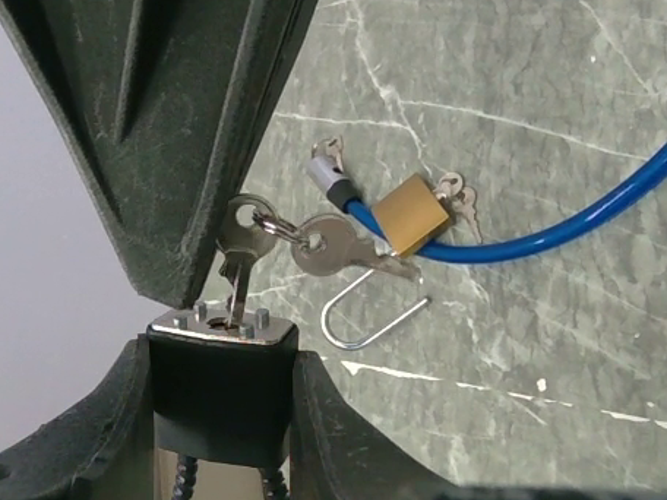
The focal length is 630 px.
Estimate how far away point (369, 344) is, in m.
0.497
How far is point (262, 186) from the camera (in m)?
0.670
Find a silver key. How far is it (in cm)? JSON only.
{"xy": [334, 249], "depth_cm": 14.8}
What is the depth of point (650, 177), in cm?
33.9
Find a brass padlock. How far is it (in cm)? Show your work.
Location: (411, 215)
Edge pixels: (385, 235), (435, 197)
Size in pixels = √((435 - 385)² + (235 - 197)²) = 63 px
Physical size ≈ 4.5 cm
Depth = focal length × physical size / size in pixels = 630 × 4.5 / 63 = 45.0 cm
